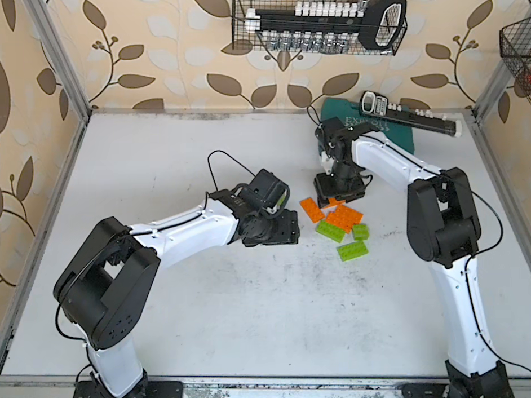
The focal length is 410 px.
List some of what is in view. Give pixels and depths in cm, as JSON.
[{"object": "socket rail on case", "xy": [371, 103], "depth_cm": 116.1}]
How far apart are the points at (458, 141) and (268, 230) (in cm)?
64.1
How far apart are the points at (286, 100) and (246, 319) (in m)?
0.638
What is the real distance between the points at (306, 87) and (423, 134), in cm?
34.4
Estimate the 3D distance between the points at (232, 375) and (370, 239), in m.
0.425
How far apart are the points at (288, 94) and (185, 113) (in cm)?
31.0
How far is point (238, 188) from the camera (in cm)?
73.2
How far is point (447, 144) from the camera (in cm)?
111.0
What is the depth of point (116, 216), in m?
0.517
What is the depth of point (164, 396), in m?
0.760
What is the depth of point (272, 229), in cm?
79.3
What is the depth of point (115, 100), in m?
1.245
